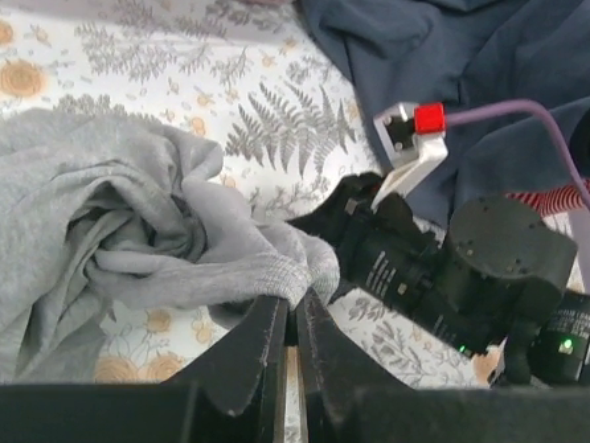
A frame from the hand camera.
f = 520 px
viewer distance to pixel (144,369): 38.9 cm
pixel (328,136) observed depth: 53.9 cm
foreground pick, pixel (24,65) vs pixel (581,324): Pixel (581,324)
pixel (413,159) depth (from camera): 35.1 cm
pixel (245,5) depth from viewpoint: 52.3 cm
pixel (455,208) depth from viewpoint: 58.3 cm
point-to-point distance pixel (144,369)–pixel (24,65): 25.1 cm
